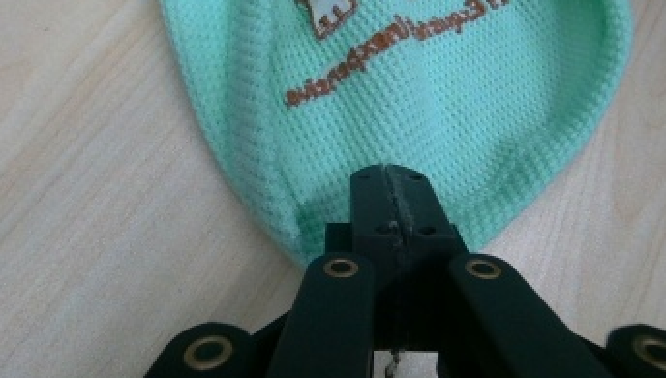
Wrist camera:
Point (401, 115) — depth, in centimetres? about 10.0 centimetres
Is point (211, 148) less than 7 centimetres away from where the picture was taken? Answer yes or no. no
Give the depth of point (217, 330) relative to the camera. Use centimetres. about 6.1 centimetres
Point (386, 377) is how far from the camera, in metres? about 0.089 metres
